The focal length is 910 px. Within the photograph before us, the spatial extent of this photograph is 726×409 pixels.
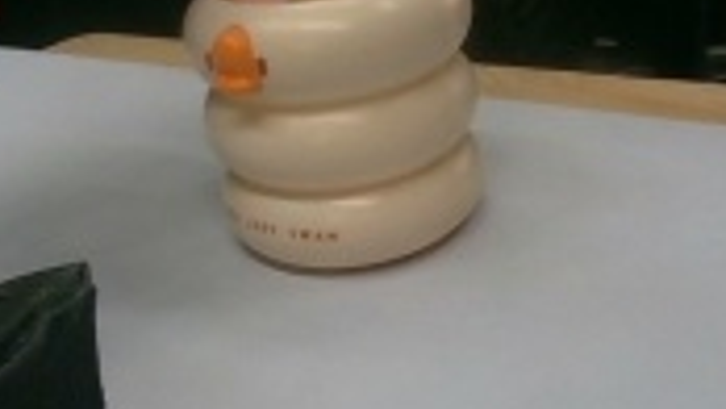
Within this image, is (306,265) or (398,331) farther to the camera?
(306,265)

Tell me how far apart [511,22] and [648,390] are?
176.7 cm

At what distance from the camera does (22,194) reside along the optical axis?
440 mm

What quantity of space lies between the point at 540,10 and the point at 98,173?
1.691 meters

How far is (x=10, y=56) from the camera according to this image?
667mm

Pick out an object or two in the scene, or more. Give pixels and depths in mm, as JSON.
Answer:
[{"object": "cup", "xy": [348, 106], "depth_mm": 303}]

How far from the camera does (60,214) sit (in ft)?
1.363

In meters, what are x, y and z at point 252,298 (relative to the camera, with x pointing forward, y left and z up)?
(0.327, 0.040, -0.034)

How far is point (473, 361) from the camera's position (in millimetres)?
279

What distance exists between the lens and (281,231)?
0.326m

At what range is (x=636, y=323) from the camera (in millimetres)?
283

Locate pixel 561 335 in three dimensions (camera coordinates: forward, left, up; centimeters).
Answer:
(28.3, -6.3, -4.2)

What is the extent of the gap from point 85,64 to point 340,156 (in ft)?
1.217

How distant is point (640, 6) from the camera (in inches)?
73.30

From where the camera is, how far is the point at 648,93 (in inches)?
19.31

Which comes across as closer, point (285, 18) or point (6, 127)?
point (285, 18)

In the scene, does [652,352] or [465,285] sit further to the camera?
[465,285]

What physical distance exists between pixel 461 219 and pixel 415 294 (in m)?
0.038
